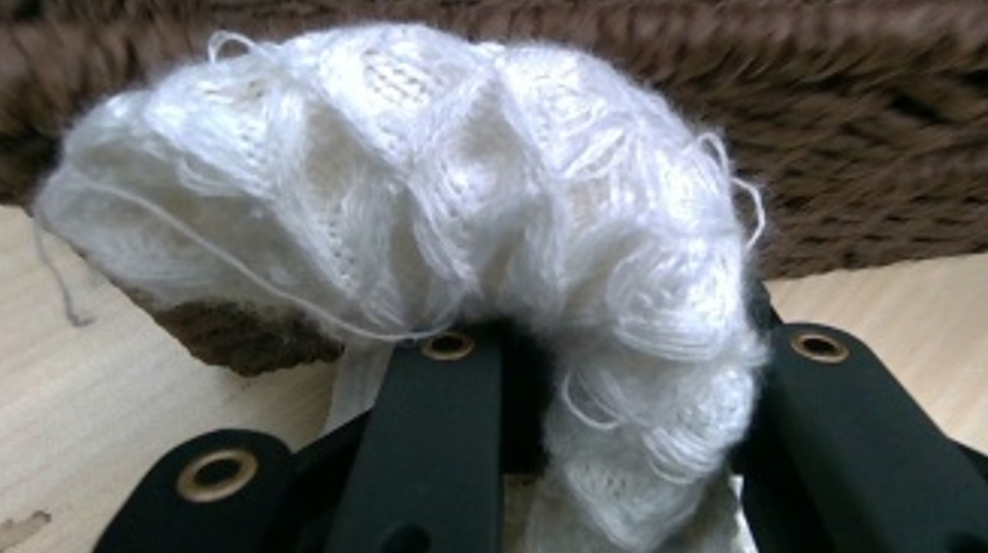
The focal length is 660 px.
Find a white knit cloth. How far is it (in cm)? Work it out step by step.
Location: (403, 179)
Opposite edges: (199, 63), (745, 426)
Size in the image = √((745 - 199)² + (426 - 63)²) = 656 px
Actual size ≈ 6.6 cm
Depth = focal length × actual size / size in the image = 660 × 6.6 / 656 = 6.6 cm
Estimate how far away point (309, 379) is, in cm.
16.9
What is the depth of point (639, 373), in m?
0.07
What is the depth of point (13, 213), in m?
0.18
